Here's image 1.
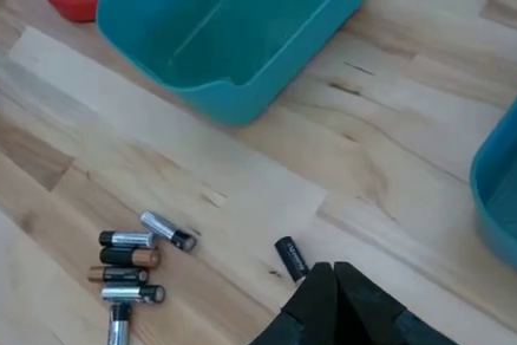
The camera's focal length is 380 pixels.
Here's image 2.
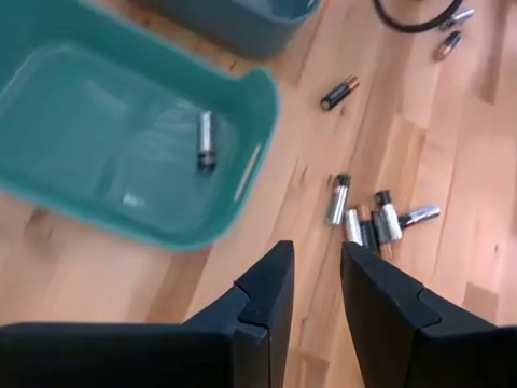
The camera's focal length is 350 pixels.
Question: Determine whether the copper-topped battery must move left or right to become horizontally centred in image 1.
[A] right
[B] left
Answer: A

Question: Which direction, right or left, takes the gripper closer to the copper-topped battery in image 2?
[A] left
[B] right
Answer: B

